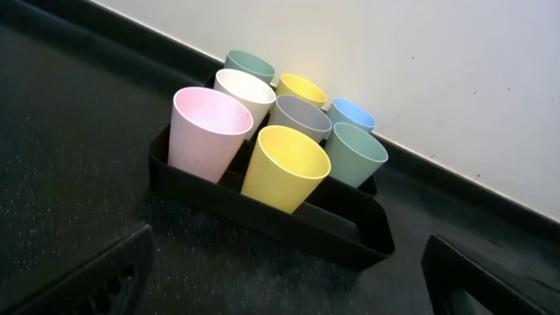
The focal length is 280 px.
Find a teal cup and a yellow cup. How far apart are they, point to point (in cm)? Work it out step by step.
Teal cup: at (356, 153), depth ≈ 35.7 cm
Yellow cup: at (278, 171), depth ≈ 26.3 cm
Offset in the image plane ≈ 10.1 cm
Depth offset = 35.7 − 26.3 = 9.4 cm
Distance = √(offset in the image plane² + depth offset²) = √(10.1² + 9.4²) = 13.8 cm
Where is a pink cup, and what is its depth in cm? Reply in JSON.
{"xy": [211, 117], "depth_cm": 32.9}
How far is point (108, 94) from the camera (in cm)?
38.3
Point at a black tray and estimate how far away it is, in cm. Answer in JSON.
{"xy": [339, 240], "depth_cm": 28.5}
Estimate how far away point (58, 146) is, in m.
0.28
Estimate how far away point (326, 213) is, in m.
0.37
